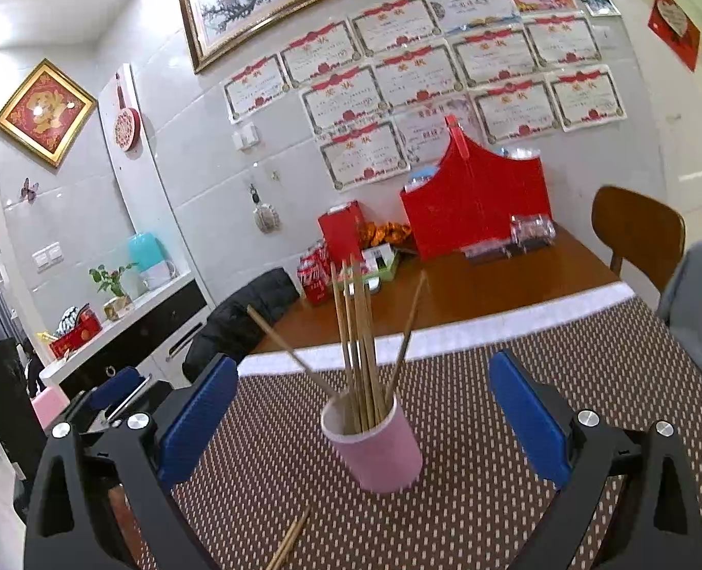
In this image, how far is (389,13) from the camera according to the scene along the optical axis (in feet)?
2.461

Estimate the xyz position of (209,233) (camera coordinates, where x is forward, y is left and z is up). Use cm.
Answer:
(133.4, 64.8, 22.8)

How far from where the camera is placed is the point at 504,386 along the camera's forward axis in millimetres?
98

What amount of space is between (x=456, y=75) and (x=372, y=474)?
1046 mm

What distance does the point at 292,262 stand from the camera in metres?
1.269

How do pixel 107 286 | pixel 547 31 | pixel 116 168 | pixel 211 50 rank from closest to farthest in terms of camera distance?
pixel 547 31 → pixel 211 50 → pixel 107 286 → pixel 116 168

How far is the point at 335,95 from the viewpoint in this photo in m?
0.934

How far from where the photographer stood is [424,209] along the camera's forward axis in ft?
2.762

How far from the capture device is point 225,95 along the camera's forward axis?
40.33 inches

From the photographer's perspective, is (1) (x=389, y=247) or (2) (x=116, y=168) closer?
(1) (x=389, y=247)

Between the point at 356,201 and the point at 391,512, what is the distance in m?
0.971

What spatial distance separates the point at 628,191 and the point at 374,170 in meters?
0.808

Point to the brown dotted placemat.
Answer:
[491, 528]

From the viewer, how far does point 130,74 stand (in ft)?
3.473

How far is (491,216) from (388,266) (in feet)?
1.043

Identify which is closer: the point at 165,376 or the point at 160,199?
the point at 165,376

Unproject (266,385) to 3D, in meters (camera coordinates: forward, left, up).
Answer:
(0.589, 0.168, -0.199)

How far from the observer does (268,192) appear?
3.821 ft
